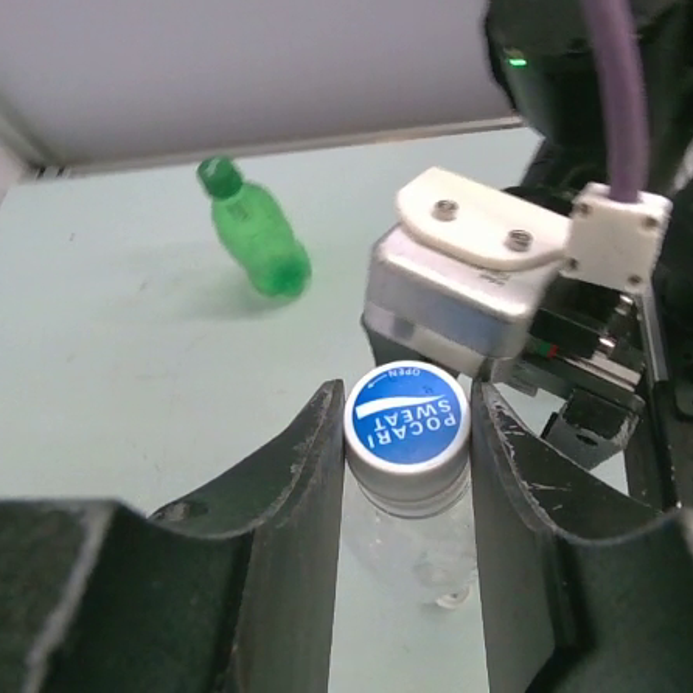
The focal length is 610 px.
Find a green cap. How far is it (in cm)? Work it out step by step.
Pixel: (218, 173)
Edge pixels: (209, 159), (231, 195)
Size in pixels = sqrt((231 - 209)**2 + (195 - 159)**2) = 42 px
Actual size ~ 3.1 cm
Distance = focal length * actual size / size in pixels = 610 * 3.1 / 42 = 45.0 cm
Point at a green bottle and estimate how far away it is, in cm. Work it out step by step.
Pixel: (252, 226)
Edge pixels: (222, 245), (281, 210)
Size in pixels = sqrt((281 - 222)**2 + (245 - 210)**2) = 69 px
Actual size ~ 5.9 cm
Distance = focal length * actual size / size in pixels = 610 * 5.9 / 69 = 52.2 cm
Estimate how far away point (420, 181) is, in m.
0.158
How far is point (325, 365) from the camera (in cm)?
55.4
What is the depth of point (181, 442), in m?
0.542
